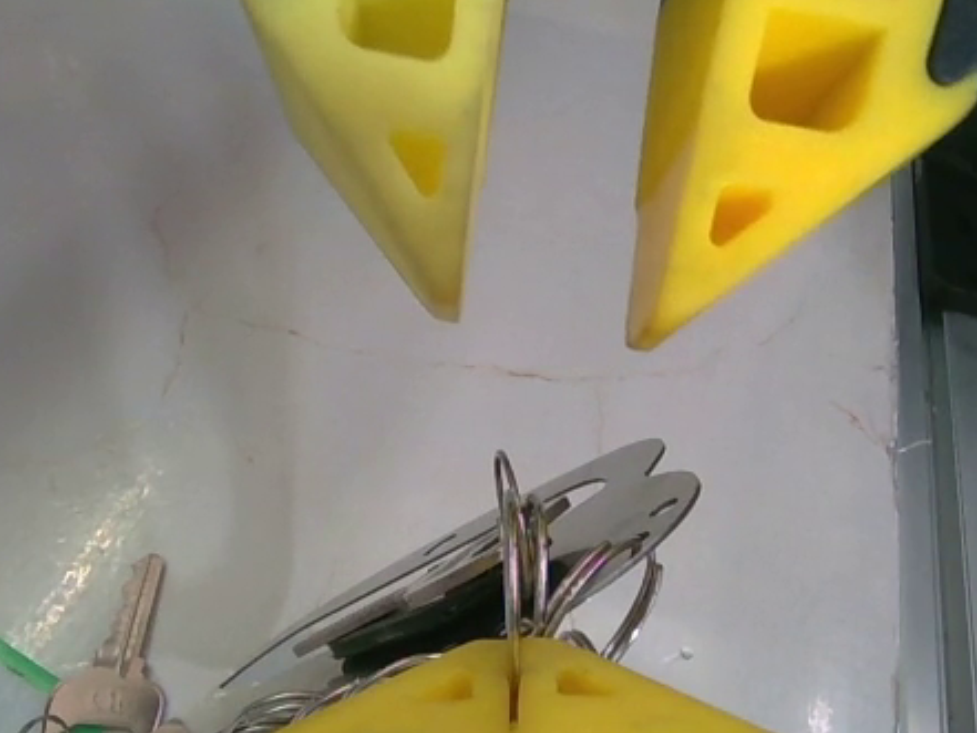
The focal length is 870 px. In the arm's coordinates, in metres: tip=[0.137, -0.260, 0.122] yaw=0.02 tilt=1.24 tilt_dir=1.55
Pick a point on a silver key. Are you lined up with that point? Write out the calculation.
Silver key: at (114, 696)
Spot straight below the gripper: below the picture
Offset right in the picture ≈ -0.080 m
Offset up in the picture ≈ 0.045 m
Picture right, in the arm's axes = (cos(yaw), sin(yaw)) = (cos(0.02), sin(0.02)) = (1.000, 0.020)
Picture up, in the arm's axes = (-sin(yaw), cos(yaw)) = (-0.020, 1.000)
Move = offset right × picture right + offset up × picture up = -0.080 × (1.000, 0.020) + 0.045 × (-0.020, 1.000) = (-0.081, 0.043) m
Goal = tip + move = (0.137, -0.260) + (-0.081, 0.043) = (0.056, -0.217) m
Distance to move = √((-0.081)² + 0.043²) = 0.092 m
Lined up (within 0.02 m)? 0.092 ≥ 0.02, so no
